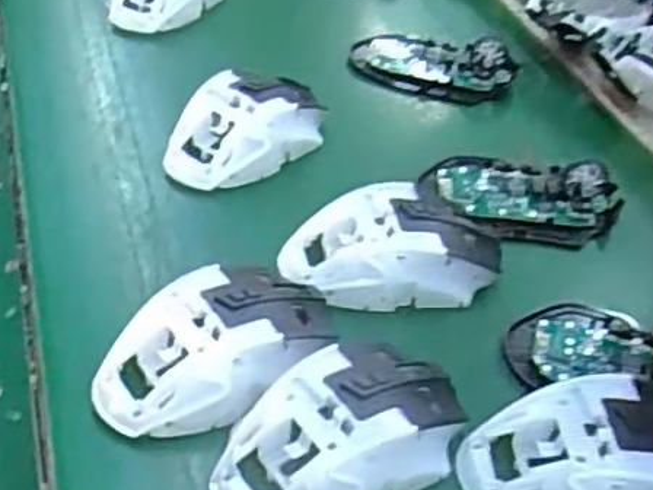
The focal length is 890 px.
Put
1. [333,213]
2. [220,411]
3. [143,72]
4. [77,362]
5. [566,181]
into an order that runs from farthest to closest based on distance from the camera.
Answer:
[143,72]
[566,181]
[333,213]
[77,362]
[220,411]

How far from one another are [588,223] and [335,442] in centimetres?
24.0

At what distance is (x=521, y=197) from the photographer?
52.4 centimetres

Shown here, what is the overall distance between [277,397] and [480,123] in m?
0.315

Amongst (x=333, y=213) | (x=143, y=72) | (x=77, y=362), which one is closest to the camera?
(x=77, y=362)

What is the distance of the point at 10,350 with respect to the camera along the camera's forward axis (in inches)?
16.01

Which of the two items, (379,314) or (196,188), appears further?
(196,188)

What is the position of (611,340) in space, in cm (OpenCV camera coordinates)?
(14.0, 4.7, 44.1)

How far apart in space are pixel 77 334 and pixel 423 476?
185mm

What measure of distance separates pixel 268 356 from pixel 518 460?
0.115 m

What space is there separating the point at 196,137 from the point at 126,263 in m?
0.100

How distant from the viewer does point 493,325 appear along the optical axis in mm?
457

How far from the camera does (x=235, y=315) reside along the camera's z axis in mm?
393

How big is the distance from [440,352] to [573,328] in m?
0.069

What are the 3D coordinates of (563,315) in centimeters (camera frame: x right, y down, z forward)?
(11.9, 3.6, 45.2)

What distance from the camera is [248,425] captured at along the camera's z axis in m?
0.361

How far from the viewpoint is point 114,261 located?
46.1 cm

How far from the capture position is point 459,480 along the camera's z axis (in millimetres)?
377

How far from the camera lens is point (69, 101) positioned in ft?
1.896

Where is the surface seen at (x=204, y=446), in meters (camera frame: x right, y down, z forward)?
(-0.053, 0.087, 0.382)

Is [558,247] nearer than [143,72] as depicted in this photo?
Yes

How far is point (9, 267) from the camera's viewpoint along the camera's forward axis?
444mm

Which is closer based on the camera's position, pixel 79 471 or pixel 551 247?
pixel 79 471
